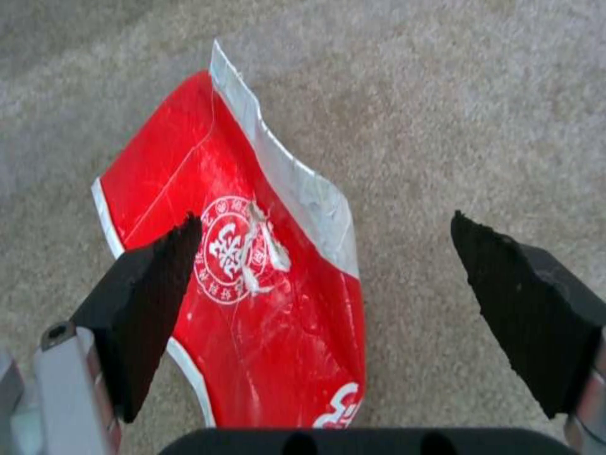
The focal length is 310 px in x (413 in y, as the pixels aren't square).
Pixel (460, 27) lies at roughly 21.2 cm from the camera.
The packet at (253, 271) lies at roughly 13.4 cm from the camera.
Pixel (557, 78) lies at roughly 19.0 cm from the camera.
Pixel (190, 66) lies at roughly 22.9 cm from the camera.
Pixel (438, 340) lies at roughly 14.8 cm from the camera.
